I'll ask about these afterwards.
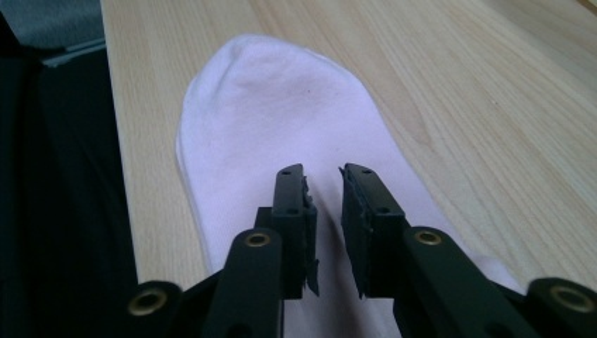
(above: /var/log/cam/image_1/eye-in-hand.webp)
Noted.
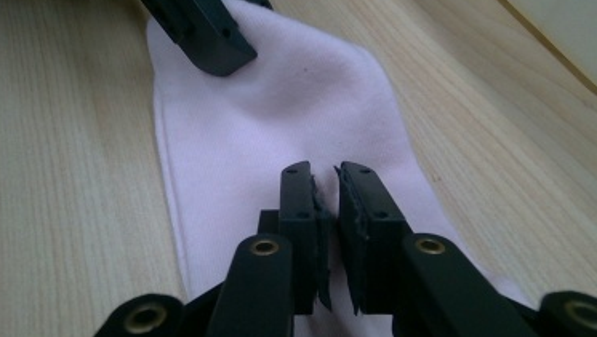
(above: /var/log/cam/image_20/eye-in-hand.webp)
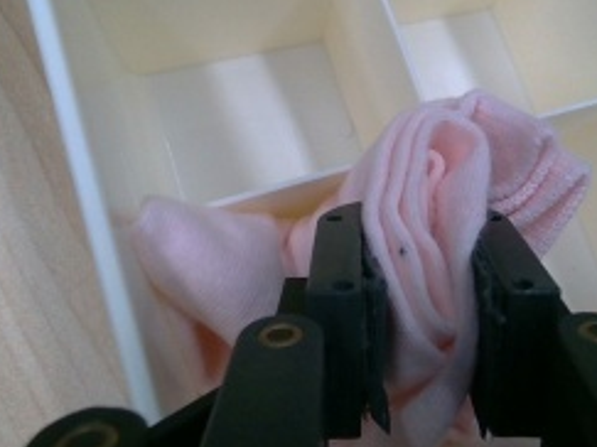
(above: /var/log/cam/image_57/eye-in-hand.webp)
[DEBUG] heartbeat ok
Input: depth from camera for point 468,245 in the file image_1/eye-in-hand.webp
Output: 10.6 cm.
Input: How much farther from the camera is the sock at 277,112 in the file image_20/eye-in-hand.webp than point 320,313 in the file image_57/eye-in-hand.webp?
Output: 3.9 cm.
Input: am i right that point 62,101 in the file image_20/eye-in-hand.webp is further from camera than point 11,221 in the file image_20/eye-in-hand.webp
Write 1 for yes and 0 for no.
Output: 1
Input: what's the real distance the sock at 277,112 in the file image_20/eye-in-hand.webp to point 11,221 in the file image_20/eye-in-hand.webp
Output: 9.5 cm.
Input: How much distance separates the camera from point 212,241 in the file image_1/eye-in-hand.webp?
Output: 9.6 cm.
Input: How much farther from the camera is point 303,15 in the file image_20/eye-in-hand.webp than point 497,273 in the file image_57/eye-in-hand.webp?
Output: 9.0 cm.
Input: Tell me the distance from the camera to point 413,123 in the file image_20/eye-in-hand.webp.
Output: 13.3 cm.
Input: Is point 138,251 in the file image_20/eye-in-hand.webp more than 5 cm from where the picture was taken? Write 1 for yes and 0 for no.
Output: 1
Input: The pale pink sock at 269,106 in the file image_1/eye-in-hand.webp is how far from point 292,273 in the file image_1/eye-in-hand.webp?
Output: 6.7 cm.
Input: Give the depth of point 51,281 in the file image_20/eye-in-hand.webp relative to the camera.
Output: 10.4 cm.
